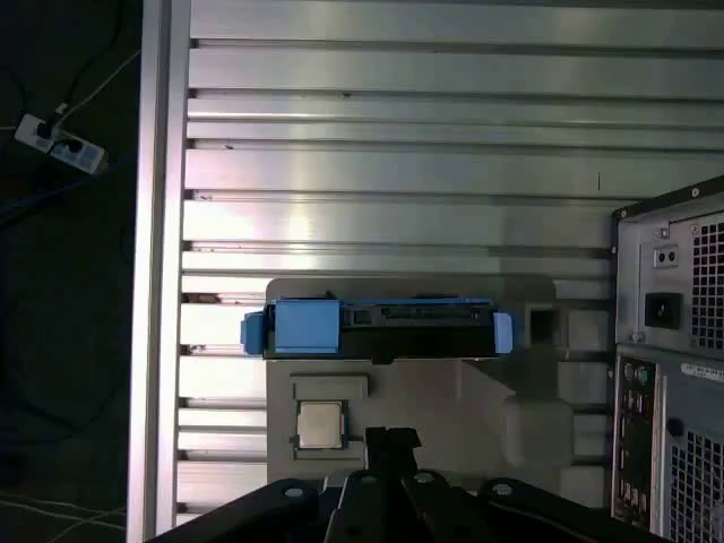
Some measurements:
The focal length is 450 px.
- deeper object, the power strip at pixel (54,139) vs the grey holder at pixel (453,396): The power strip.
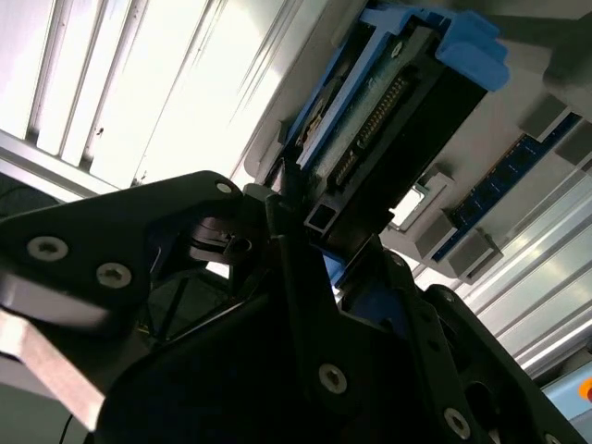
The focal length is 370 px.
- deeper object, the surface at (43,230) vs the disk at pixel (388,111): The disk at pixel (388,111).
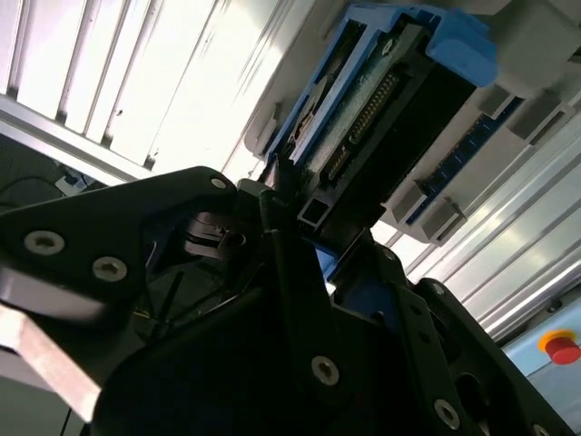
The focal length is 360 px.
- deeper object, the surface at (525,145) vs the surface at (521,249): The surface at (521,249).
